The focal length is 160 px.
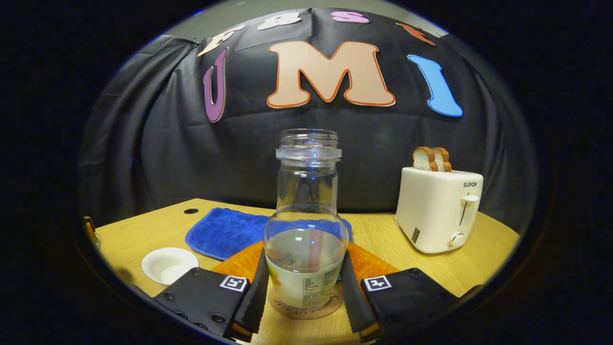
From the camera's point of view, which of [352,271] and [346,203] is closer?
[352,271]

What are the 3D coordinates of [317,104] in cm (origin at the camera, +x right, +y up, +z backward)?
(2.6, 21.7, -35.8)

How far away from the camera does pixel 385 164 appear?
14.33 inches

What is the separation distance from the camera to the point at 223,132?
1.448ft

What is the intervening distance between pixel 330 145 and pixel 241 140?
1.390 feet

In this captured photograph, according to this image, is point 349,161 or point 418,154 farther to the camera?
point 349,161

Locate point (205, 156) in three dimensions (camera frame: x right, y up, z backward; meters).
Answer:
(-0.372, 0.082, -0.459)

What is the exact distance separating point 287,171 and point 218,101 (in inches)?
18.80

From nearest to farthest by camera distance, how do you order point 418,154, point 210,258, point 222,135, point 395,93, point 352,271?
point 352,271 → point 210,258 → point 418,154 → point 395,93 → point 222,135

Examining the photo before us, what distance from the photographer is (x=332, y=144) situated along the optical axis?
0.296ft

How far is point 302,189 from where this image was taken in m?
0.09

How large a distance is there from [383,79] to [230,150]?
53.8 centimetres

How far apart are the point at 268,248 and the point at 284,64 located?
1.691 feet

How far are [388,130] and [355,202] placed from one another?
24.7 centimetres

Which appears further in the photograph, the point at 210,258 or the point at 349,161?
the point at 349,161

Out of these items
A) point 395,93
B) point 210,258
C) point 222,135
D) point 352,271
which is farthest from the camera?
point 222,135

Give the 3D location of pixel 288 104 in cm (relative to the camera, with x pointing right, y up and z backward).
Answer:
(-5.2, 22.3, -37.0)

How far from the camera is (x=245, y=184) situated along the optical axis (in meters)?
0.48

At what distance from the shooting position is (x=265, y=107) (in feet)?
1.27

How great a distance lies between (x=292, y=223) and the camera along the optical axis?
0.09 metres

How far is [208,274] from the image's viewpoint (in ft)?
0.20

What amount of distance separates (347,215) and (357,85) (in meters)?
0.43

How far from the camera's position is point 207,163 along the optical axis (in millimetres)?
467
